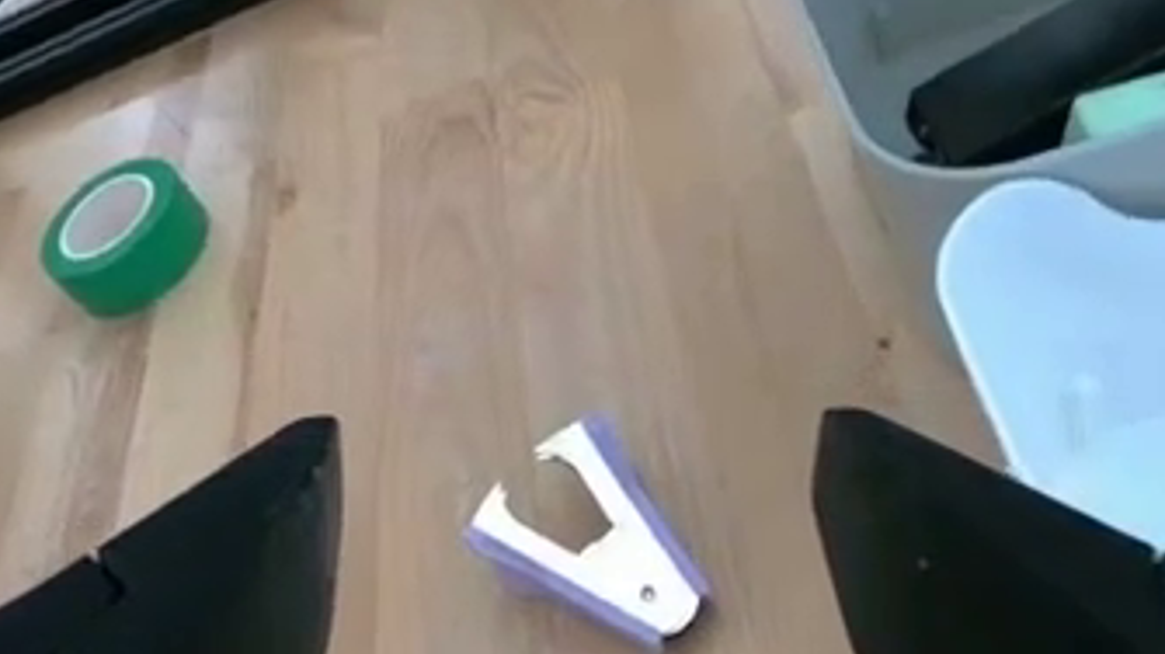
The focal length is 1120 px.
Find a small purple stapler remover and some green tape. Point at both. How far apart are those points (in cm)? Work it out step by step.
Small purple stapler remover: at (627, 582), depth ≈ 25.2 cm
Green tape: at (126, 238), depth ≈ 41.4 cm
Gap in the image plane ≈ 18.1 cm
Depth gap = 41.4 − 25.2 = 16.2 cm
Total distance = √(gap in the image plane² + depth gap²) = √(18.1² + 16.2²) = 24.3 cm
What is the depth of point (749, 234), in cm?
32.0
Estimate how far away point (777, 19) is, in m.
0.376
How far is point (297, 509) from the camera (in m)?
0.084
